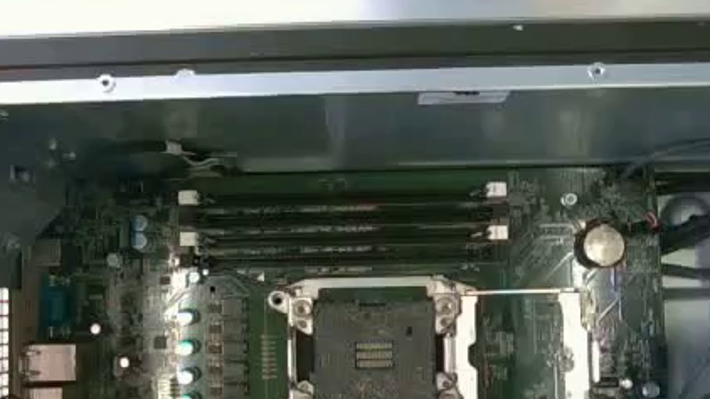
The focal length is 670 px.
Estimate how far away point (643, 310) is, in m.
0.33
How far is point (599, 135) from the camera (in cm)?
27.5
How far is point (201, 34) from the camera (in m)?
0.19
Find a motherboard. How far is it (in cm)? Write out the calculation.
Pixel: (202, 308)
Edge pixels: (24, 374), (663, 374)
Apparent span = 663 - 24 = 639 px
Physical span ≈ 30.3 cm
Distance = focal length * physical span / apparent span = 670 * 30.3 / 639 = 31.8 cm
